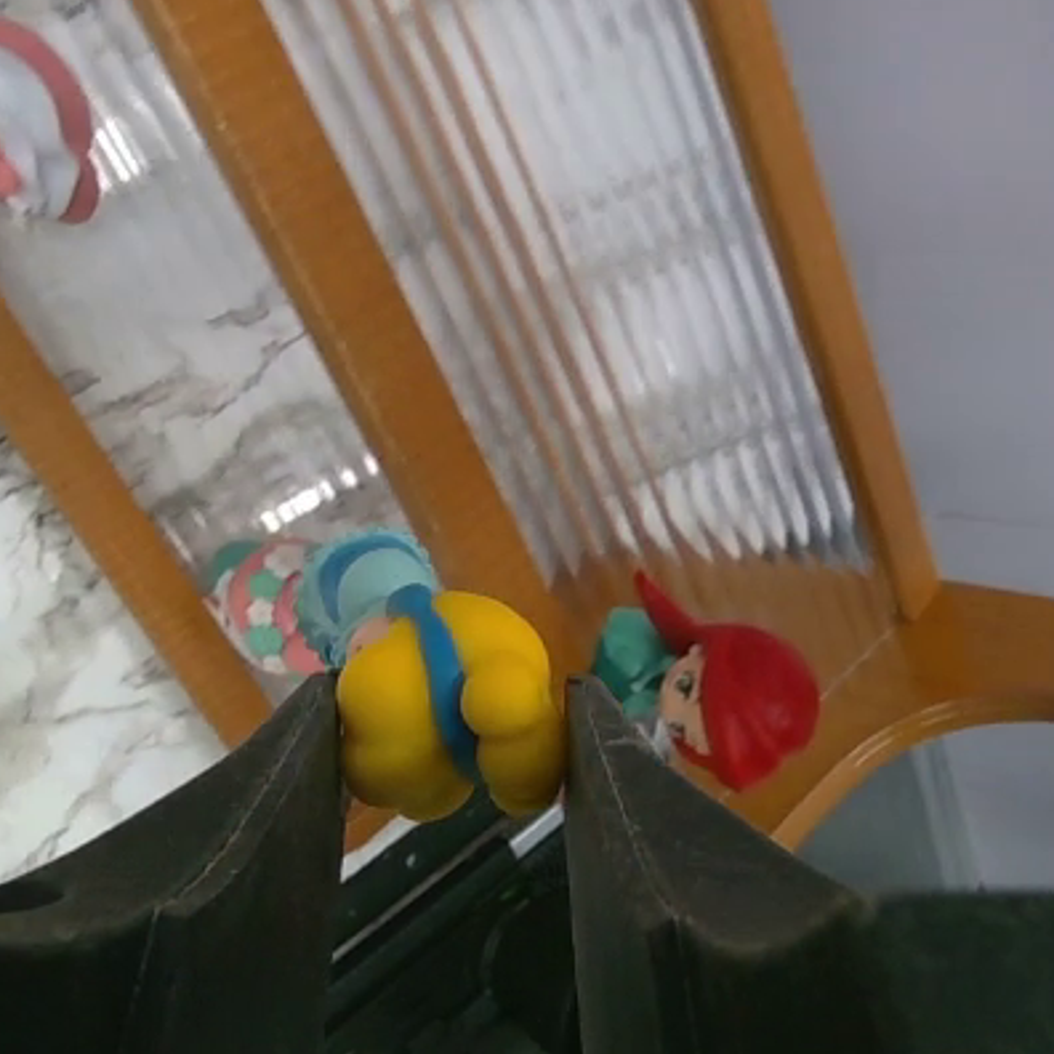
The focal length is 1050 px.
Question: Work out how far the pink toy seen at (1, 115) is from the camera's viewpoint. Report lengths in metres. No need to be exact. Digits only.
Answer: 0.23

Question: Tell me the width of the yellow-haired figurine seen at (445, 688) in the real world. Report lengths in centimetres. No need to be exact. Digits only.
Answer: 3

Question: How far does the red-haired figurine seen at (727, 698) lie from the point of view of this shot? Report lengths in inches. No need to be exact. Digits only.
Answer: 9

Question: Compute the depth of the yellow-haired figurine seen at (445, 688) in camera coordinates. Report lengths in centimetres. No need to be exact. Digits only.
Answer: 13

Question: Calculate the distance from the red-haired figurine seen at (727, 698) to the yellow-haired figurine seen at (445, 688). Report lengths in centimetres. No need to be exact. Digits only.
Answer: 10

